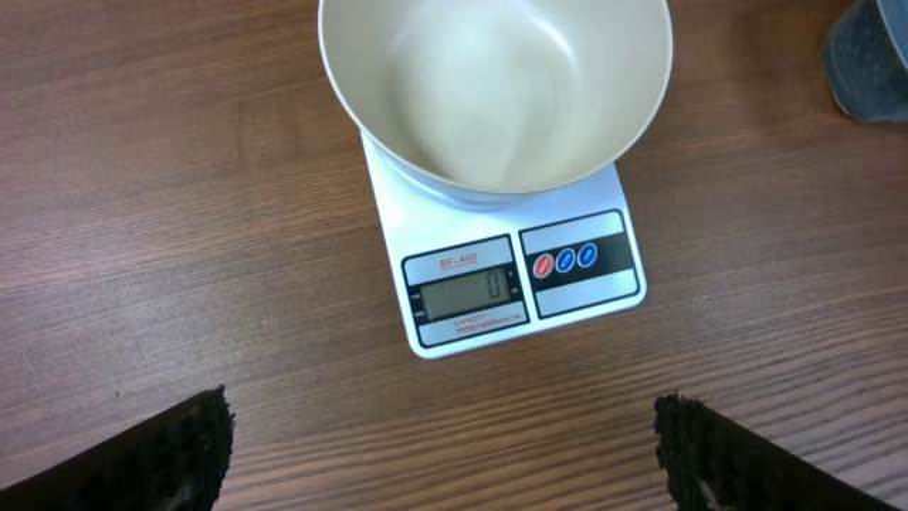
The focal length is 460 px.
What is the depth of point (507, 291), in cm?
27.8
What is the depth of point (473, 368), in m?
0.29
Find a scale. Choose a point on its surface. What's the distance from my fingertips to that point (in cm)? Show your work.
Where the fingertips would meet: pixel (450, 419), depth ≈ 9.5 cm
Scale: pixel (508, 271), depth ≈ 27.8 cm
Forward = object depth - fingertip depth = 27.8 - 9.5 = 18.3 cm
Right of the fingertips ≈ 3.3 cm
Down from the fingertips ≈ -2.5 cm
Total distance = sqrt(forward^2 + right^2 + down^2) = sqrt(18.3^2 + 3.3^2 + (-2.5)^2) = 18.8 cm
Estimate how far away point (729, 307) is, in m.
0.31
